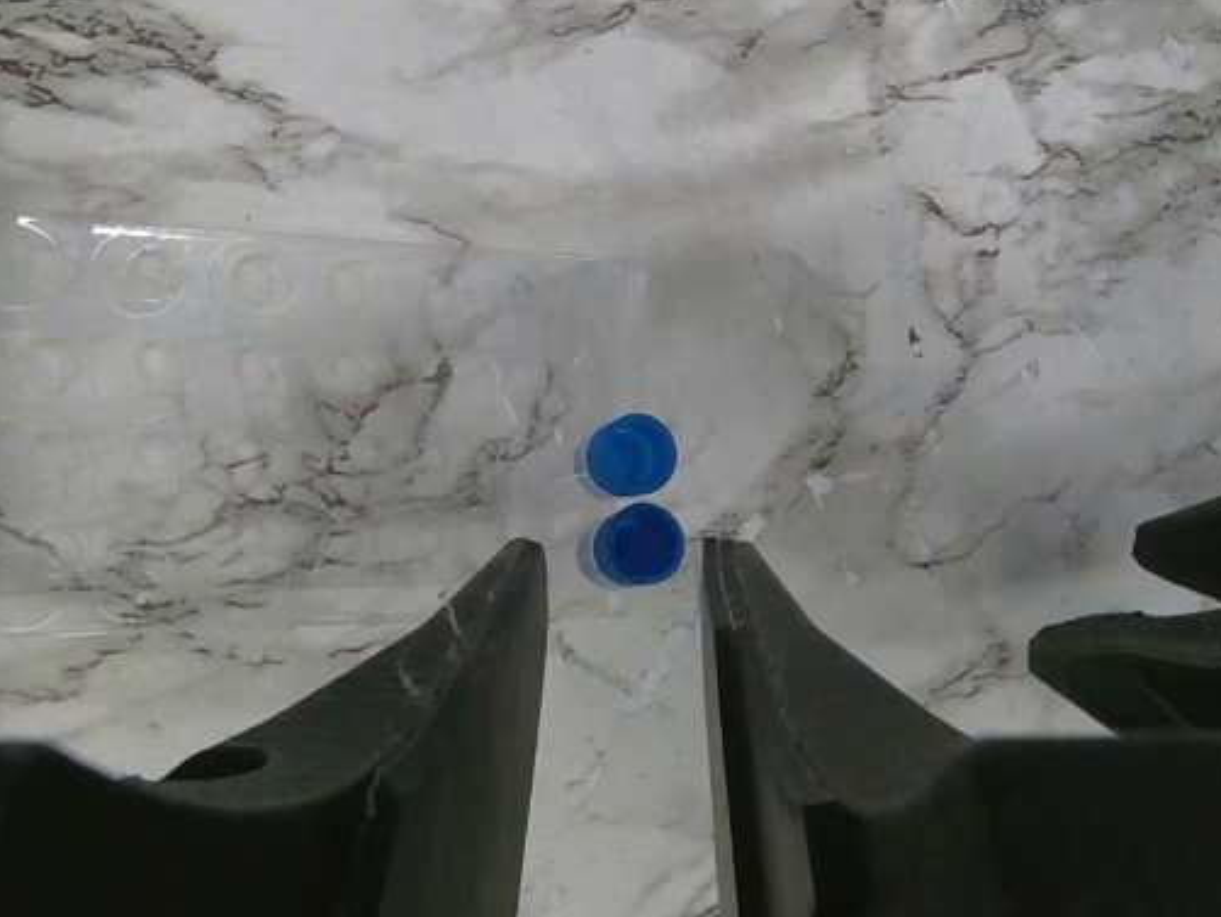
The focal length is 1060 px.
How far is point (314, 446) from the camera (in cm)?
23.1
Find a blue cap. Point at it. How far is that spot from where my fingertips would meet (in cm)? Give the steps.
Where the fingertips would meet: pixel (629, 562), depth ≈ 14.9 cm
Blue cap: pixel (631, 451), depth ≈ 16.7 cm
Forward = object depth - fingertip depth = 16.7 - 14.9 = 1.8 cm
Right of the fingertips ≈ -0.1 cm
Down from the fingertips ≈ -1.5 cm
Distance = √(forward² + right² + down²) = √(1.8² + (-0.1)² + (-1.5)²) = 2.3 cm
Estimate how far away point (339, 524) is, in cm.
23.5
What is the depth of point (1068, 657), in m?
0.243
